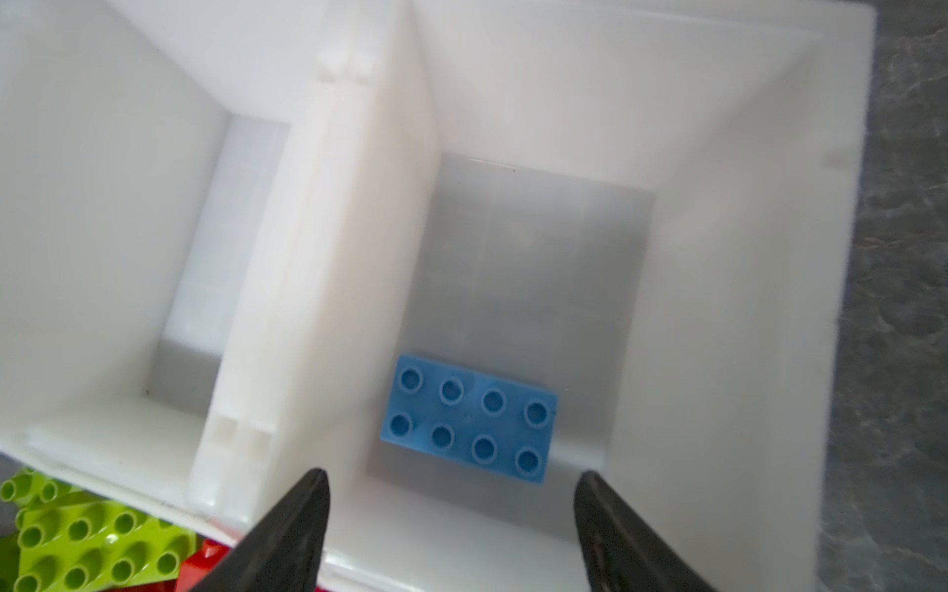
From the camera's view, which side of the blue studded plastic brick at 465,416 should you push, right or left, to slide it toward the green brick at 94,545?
right

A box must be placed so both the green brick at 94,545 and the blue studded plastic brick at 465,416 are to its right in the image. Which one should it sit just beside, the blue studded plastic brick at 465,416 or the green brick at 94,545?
the green brick

